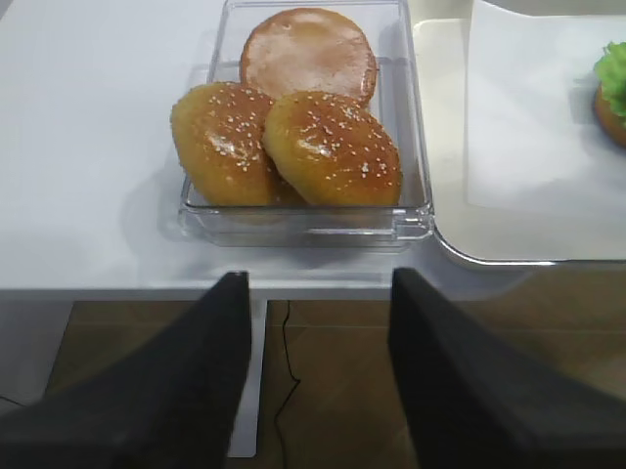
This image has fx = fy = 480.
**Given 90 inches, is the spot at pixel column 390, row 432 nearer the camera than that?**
Yes.

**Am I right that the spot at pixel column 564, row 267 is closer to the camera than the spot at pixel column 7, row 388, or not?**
Yes.

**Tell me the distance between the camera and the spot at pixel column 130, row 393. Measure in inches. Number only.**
2.5

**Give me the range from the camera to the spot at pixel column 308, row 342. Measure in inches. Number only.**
41.7

